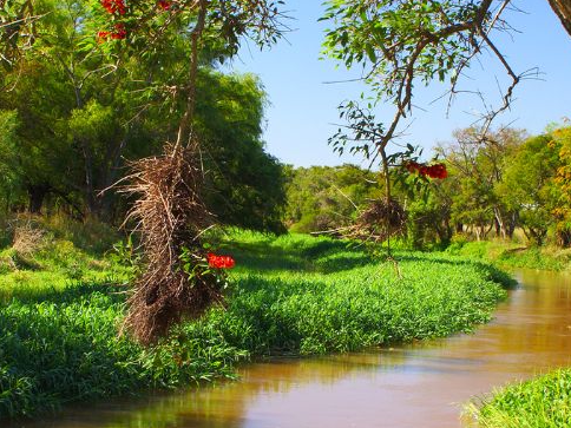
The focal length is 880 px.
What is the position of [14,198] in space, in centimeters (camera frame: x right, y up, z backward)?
(-696, 40, -2307)

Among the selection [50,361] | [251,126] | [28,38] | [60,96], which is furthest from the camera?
[251,126]

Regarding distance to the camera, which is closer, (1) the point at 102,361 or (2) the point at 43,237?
(1) the point at 102,361

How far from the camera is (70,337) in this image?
391 inches

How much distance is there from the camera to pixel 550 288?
28.5m

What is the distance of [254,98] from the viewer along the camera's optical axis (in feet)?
112

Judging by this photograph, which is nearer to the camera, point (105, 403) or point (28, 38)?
point (28, 38)

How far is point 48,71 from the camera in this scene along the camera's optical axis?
26055 mm

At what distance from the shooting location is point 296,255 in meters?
34.5

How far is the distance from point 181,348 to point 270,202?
29.3 m

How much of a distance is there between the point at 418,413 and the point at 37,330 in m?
4.29

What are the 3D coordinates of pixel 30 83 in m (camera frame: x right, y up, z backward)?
(-7.43, 3.82, -25.95)

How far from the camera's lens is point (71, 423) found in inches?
346

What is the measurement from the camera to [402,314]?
633 inches

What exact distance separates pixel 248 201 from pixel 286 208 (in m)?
2.74

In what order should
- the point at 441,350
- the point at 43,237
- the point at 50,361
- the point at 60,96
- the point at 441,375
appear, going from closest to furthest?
the point at 50,361 < the point at 441,375 < the point at 441,350 < the point at 43,237 < the point at 60,96

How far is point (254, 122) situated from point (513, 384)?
25.2 meters

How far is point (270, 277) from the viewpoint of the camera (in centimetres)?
1903

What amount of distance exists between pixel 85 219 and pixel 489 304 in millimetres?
11882

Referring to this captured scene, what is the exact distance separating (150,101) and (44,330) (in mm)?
6135

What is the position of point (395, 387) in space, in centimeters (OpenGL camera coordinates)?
(143, -223, -1144)

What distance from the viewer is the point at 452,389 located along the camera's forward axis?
11.3 meters

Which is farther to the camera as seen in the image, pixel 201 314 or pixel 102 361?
pixel 102 361
